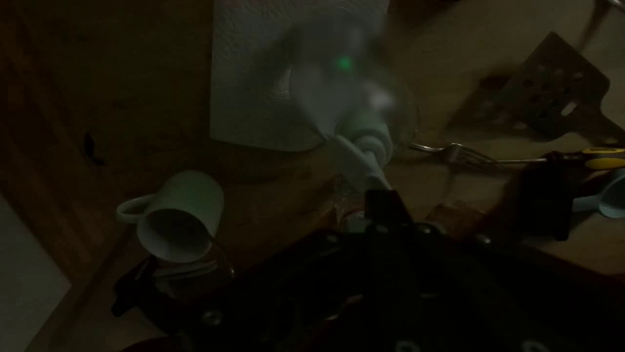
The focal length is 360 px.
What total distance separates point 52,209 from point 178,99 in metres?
1.465

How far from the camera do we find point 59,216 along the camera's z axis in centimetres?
152.6

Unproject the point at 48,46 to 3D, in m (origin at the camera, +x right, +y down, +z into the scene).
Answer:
(-0.283, -0.139, 0.381)

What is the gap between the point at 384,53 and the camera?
0.391 meters

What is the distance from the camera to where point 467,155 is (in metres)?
0.461

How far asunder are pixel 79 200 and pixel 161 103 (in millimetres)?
1352

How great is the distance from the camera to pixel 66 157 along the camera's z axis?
1.377m

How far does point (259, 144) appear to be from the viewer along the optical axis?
1.429 feet

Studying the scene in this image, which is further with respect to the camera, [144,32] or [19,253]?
[19,253]

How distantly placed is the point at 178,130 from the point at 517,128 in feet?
1.366

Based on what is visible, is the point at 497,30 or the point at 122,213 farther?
the point at 122,213

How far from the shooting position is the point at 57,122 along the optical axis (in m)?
1.300

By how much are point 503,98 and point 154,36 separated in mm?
385

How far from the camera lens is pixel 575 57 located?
1.271ft

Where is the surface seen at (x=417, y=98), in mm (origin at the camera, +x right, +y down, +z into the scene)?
(120, -92, 420)

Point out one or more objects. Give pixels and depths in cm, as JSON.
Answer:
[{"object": "spatula", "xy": [557, 87], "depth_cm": 40.9}]

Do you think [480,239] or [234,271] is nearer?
[480,239]

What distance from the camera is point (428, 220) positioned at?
0.519 meters
